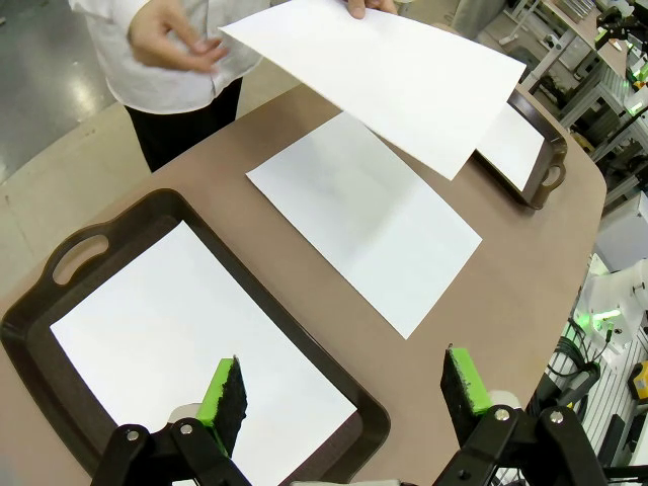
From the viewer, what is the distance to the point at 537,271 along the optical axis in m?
0.540

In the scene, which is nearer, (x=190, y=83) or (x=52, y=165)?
(x=190, y=83)

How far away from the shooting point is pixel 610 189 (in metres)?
1.826

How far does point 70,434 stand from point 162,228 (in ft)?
0.875

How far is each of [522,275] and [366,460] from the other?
37.6cm

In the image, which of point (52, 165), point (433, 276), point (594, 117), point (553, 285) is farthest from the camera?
point (594, 117)

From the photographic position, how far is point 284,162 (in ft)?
1.612

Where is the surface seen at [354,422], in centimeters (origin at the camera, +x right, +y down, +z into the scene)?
(3.6, 19.9, 38.0)

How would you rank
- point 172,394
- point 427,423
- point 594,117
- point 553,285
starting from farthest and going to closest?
point 594,117
point 553,285
point 427,423
point 172,394

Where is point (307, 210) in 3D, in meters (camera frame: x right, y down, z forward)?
(-0.020, -0.047, 0.473)

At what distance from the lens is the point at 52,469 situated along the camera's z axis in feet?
0.894

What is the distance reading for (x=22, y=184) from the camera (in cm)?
119.6

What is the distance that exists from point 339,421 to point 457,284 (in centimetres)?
24.8

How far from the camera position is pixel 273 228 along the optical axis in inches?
17.77

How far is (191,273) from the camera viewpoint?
15.72 inches

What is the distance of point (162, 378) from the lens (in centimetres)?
34.7

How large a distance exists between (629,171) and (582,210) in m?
1.926

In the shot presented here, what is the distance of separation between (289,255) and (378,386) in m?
0.190

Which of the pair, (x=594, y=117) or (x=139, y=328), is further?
(x=594, y=117)

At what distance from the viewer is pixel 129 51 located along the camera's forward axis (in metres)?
0.428

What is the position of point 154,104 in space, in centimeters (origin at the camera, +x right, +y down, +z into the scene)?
(-28.5, -23.9, 54.5)

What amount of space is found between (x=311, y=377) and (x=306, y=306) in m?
0.083

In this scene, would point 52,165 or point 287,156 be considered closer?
point 287,156
